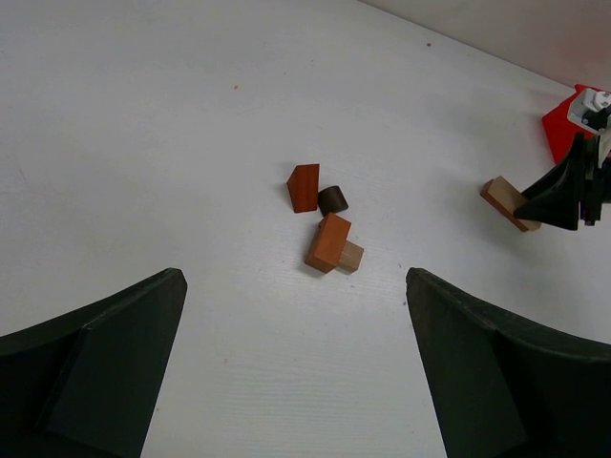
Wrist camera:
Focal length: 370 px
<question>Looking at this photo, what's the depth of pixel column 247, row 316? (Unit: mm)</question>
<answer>383mm</answer>
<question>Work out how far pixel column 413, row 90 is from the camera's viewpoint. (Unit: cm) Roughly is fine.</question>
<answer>57cm</answer>
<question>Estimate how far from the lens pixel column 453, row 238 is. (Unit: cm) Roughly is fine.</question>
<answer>50cm</answer>
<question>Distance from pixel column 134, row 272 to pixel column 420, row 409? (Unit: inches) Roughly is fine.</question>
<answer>13in</answer>
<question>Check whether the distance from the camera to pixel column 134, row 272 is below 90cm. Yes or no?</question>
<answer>yes</answer>
